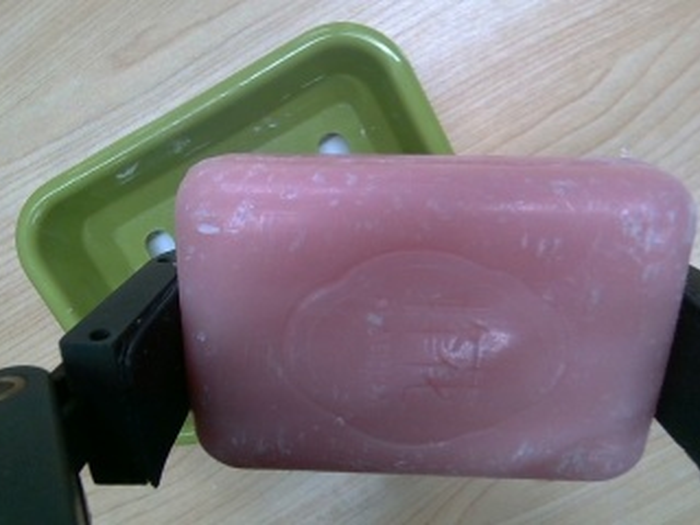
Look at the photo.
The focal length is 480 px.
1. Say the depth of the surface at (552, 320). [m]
The camera is 0.065 m from the surface at (552, 320).
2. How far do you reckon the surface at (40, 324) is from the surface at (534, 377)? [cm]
Roughly 18.5 cm in a straight line.
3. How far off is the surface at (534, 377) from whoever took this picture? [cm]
The camera is 6.8 cm from the surface at (534, 377).
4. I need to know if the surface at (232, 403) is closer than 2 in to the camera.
Nope
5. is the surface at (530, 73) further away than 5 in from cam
Yep
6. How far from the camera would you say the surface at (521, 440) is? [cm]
7.2 cm, roughly.
